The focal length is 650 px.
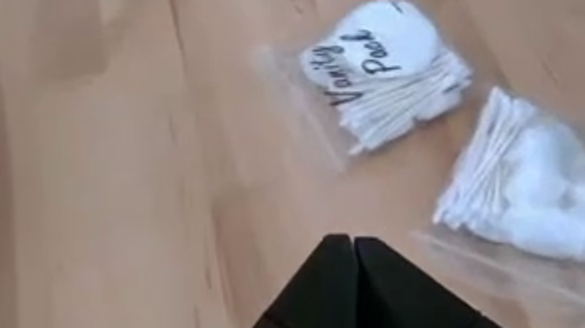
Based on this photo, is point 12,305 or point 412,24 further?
point 412,24

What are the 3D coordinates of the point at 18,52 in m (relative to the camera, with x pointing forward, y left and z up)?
(0.416, 0.177, 0.072)

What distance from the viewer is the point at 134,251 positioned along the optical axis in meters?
0.346

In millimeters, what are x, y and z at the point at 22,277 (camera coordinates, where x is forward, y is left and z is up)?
(344, 144, -61)

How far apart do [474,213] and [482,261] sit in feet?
0.081

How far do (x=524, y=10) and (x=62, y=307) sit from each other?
0.321 meters

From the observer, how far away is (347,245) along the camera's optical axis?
0.101m

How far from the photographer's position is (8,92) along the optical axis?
0.401 meters

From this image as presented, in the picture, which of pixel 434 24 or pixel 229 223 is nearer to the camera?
pixel 229 223

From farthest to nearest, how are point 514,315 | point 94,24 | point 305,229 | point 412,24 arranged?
point 94,24, point 412,24, point 305,229, point 514,315

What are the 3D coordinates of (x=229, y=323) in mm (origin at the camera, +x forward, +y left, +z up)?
(325, 32, -80)

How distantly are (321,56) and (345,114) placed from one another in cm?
3.8

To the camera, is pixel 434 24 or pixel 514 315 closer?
pixel 514 315

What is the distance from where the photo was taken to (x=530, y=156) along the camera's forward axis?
323 mm

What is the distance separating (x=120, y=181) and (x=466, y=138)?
0.648ft

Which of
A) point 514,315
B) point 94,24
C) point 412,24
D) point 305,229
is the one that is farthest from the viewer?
point 94,24

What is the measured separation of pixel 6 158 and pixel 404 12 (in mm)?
250

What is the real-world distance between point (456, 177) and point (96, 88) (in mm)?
222

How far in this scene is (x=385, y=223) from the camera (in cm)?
34.2

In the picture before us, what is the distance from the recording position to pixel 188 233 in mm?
348

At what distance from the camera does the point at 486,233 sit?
1.064 feet

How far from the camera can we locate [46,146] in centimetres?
38.1

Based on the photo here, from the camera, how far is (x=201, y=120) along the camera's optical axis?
38.1cm
